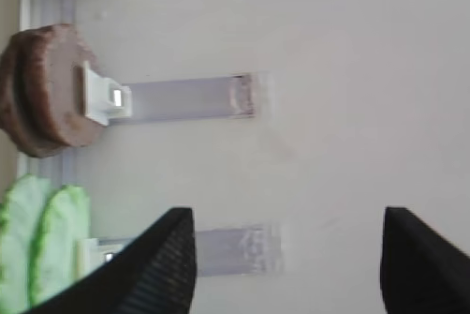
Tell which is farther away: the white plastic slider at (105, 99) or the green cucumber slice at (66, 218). white plastic slider
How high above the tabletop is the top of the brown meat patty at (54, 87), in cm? 9.5
